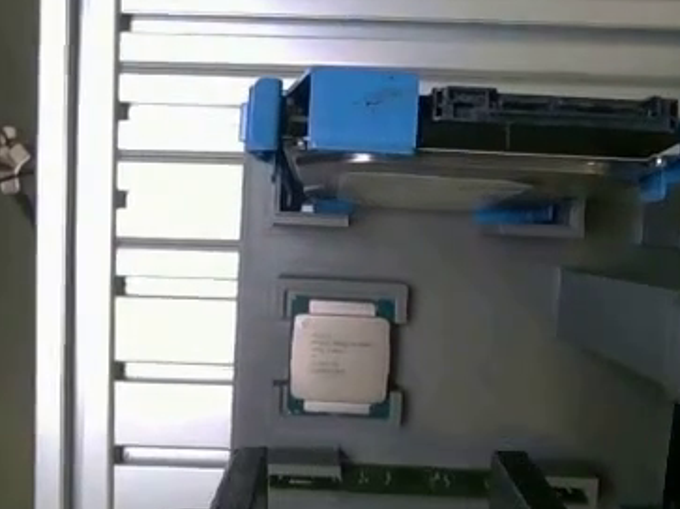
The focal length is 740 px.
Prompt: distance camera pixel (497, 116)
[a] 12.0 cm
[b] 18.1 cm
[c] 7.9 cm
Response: b

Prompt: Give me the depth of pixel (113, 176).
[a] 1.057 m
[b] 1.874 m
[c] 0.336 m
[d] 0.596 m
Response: c

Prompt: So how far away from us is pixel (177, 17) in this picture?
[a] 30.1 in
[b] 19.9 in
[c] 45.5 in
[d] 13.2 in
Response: d

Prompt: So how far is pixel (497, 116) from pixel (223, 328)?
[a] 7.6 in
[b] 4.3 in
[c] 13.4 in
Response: a

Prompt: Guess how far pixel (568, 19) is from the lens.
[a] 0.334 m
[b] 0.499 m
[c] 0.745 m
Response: a

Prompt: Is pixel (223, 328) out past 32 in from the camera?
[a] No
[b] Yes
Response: a

